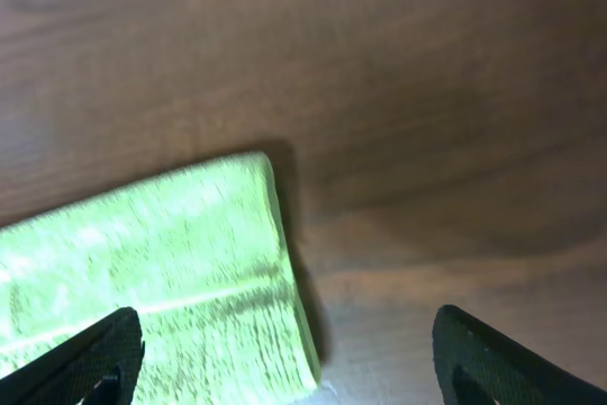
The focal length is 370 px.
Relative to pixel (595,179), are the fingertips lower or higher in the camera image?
Lower.
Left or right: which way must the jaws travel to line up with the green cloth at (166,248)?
Left.
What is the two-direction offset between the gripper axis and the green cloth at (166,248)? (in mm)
Left by 57 millimetres / down by 24 millimetres.
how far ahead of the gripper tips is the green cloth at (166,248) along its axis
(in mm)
About 80 millimetres.
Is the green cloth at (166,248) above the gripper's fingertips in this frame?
Yes.
